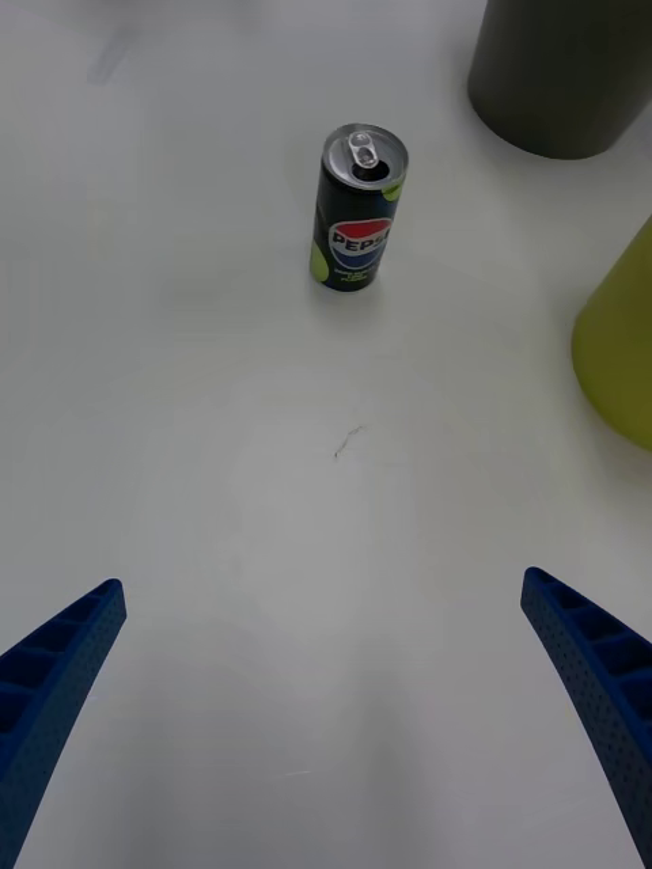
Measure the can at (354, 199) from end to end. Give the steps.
Actual span ≈ 10.7 cm
Opposite edges: (333, 287), (373, 126)
Apparent span = √((373 − 333)² + (287 − 126)²) = 166 px
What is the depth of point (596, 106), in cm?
42.3
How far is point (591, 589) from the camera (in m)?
0.34
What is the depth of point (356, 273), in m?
0.38
